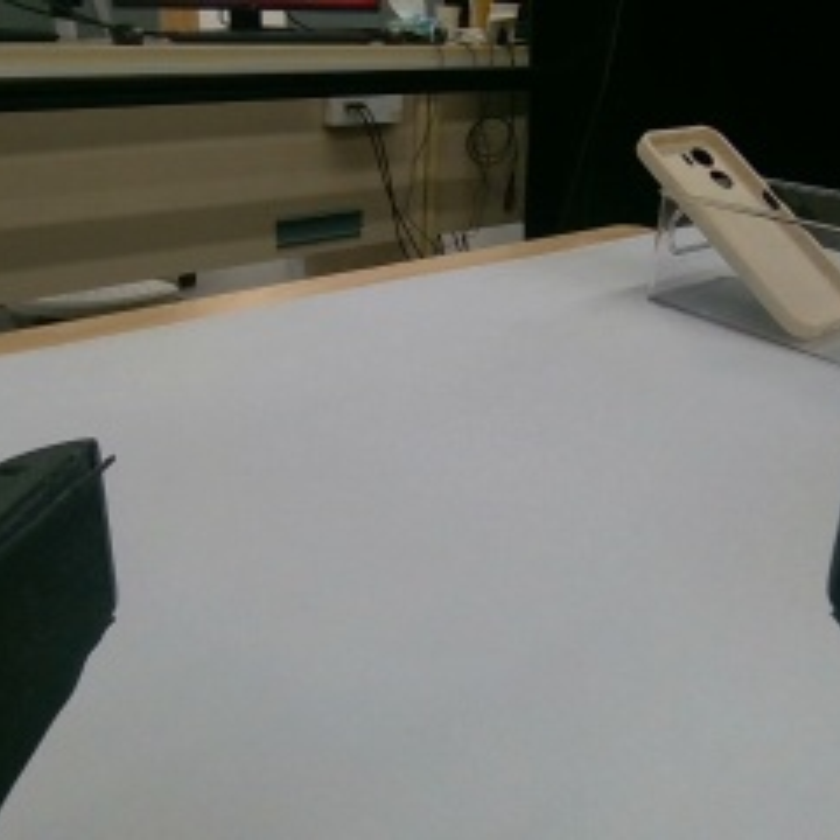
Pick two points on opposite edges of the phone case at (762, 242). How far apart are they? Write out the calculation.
Actual size ~ 17.1 cm
Opposite edges: (664, 131), (838, 328)
Apparent size = sqrt((838 - 664)**2 + (328 - 131)**2) = 263 px
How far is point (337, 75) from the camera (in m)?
1.209
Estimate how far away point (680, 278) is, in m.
0.503
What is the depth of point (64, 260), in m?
1.413
